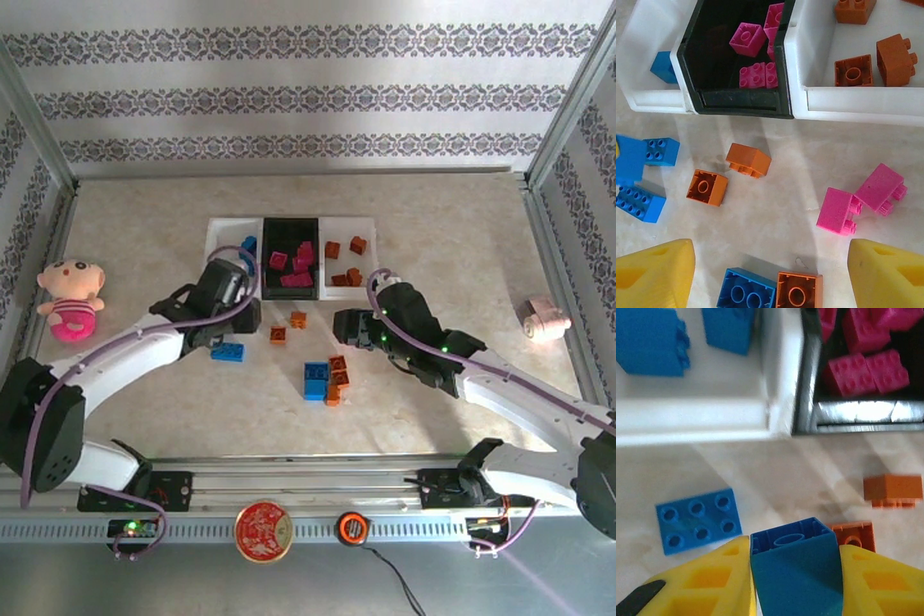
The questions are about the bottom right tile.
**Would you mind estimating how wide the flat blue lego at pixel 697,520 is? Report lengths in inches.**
1.2 in

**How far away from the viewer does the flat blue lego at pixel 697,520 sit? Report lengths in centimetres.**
15.7 cm

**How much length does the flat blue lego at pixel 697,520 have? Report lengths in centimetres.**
4.7 cm

